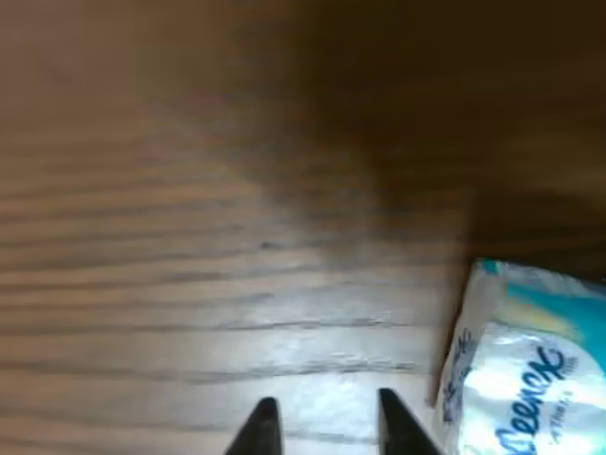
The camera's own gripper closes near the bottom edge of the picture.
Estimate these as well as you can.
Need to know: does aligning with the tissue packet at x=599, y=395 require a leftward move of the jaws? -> No.
